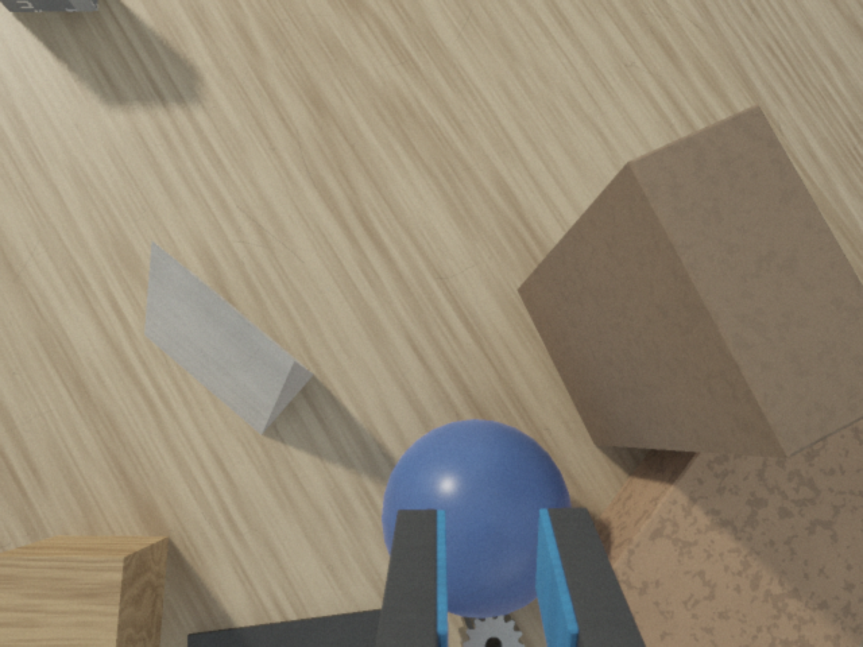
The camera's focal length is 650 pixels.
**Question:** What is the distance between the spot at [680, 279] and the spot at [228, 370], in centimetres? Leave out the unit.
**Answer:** 17

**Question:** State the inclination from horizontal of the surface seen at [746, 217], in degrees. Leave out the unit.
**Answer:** 0

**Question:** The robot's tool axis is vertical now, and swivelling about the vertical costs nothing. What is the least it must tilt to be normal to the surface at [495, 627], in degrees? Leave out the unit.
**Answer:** 0

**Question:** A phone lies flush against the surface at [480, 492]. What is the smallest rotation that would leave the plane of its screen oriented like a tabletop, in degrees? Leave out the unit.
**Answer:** 21

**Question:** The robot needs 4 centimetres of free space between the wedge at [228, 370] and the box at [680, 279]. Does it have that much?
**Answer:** yes

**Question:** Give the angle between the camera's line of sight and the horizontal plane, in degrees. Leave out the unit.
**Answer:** 80

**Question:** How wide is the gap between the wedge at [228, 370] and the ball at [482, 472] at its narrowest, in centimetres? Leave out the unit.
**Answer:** 5

